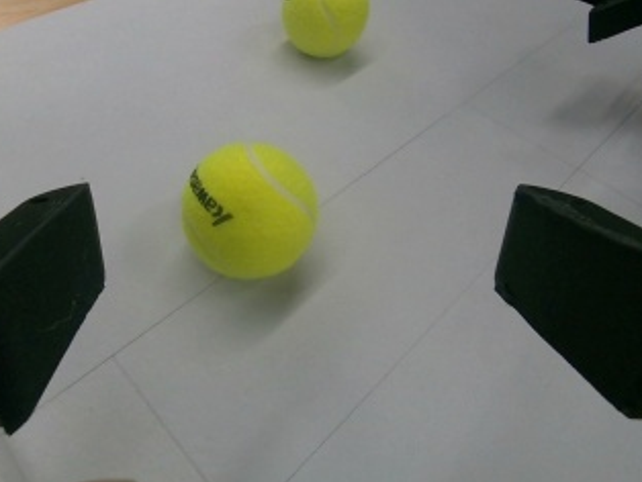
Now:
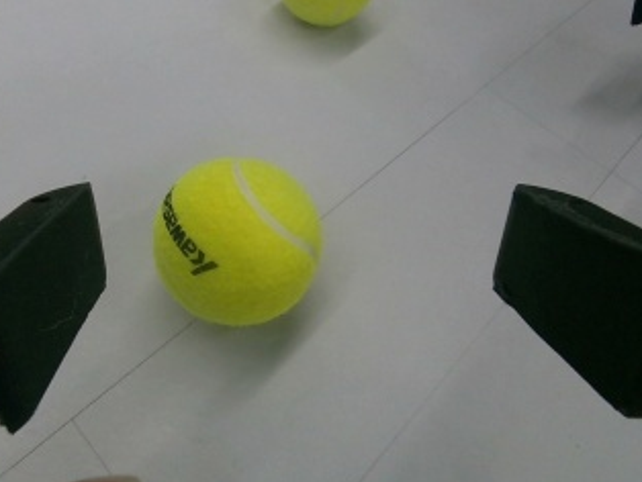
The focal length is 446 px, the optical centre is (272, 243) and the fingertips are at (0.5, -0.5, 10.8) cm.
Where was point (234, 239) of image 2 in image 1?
[246, 195]
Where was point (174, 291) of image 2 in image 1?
[199, 245]
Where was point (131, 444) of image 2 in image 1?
[161, 375]
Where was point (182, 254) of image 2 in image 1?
[205, 210]
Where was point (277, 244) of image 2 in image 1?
[279, 200]
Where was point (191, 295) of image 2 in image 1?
[211, 245]
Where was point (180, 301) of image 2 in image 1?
[203, 255]
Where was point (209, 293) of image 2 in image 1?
[226, 241]
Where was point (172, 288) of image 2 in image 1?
[197, 244]
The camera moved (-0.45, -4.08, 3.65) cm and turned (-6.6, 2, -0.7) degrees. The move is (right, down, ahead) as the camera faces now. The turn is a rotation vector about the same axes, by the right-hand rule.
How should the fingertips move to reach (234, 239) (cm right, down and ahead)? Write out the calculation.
In image 1: (246, 195)
Lens distortion: small
With the camera's turn undone = (246, 195) rotated by (6.6, -2, 0.7) degrees = (231, 142)
Disparity in y = 142 - 239 = -97 px
Pixels from centre = 142 - 243 = -101 px
Depth = (focal length · move down - pixels from centre · move ahead) / disparity = (446 · (-4.08) - (-101) · 3.65) / (-97) = (-1819.68 - (-368.65)) / (-97) = -1451.03 / (-97) = 15.0 cm
Right of the camera = (x - centre x) · depth / focal length = (234 - 272) · 15.0 / 446 = -1.3 cm
Down from the camera = (y - centre y) · depth / focal length = (239 - 243) · 15.0 / 446 = -0.1 cm
From the fingertips = (right, down, depth) - fingertips = (-1.3, -0.1, 15.0) - (0.5, -0.5, 10.8) = (-1.8, 0.4, 4.2) cm
Would closing now pinch that exact spot? no
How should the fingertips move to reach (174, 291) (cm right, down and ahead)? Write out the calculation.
In image 1: (199, 245)
Lens distortion: small
With the camera's turn undone = (199, 245) rotated by (6.6, -2, 0.7) degrees = (183, 192)
Disparity in y = 192 - 291 = -99 px
Pixels from centre = 192 - 243 = -51 px
Depth = (focal length · move down - pixels from centre · move ahead) / disparity = (446 · (-4.08) - (-51) · 3.65) / (-99) = (-1819.68 - (-186.15)) / (-99) = -1633.53 / (-99) = 16.5 cm
Right of the camera = (x - centre x) · depth / focal length = (174 - 272) · 16.5 / 446 = -3.6 cm
Down from the camera = (y - centre y) · depth / focal length = (291 - 243) · 16.5 / 446 = 1.8 cm
From the fingertips = (right, down, depth) - fingertips = (-3.6, 1.8, 16.5) - (0.5, -0.5, 10.8) = (-4.1, 2.3, 5.7) cm
Would closing now pinch that exact spot? no
